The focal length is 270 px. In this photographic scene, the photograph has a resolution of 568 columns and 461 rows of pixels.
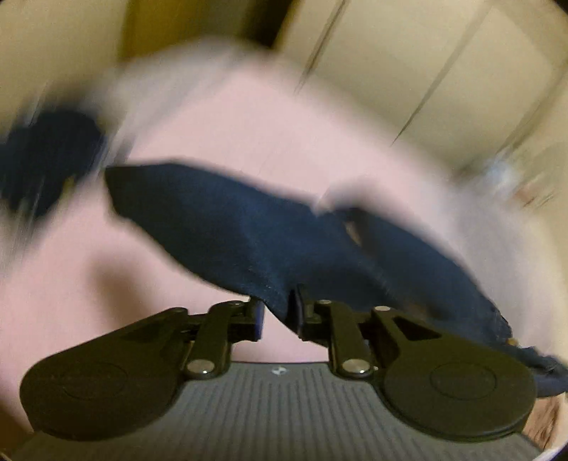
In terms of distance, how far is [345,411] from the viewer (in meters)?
0.047

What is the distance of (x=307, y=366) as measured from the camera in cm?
6.5

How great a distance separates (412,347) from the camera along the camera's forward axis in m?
0.067

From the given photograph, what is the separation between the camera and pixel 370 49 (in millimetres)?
1432

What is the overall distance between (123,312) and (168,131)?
483 mm

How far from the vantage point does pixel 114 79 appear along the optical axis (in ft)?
2.249

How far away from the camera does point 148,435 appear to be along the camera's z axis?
1.43 inches

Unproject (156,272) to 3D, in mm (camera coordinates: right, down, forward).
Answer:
(-216, 65, 422)

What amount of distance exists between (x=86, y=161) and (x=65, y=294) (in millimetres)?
262

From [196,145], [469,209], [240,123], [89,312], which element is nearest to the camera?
[89,312]

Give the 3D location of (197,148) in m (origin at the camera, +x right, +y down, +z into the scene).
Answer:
(-0.215, -0.221, 0.629)

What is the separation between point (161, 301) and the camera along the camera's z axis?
1.298 feet

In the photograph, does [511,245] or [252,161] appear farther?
[511,245]

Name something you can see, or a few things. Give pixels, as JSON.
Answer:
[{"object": "dark navy garment", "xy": [249, 227]}]

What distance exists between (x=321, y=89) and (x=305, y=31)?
0.469m

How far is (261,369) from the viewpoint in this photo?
0.208 feet

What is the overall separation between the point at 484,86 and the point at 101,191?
2.188 m
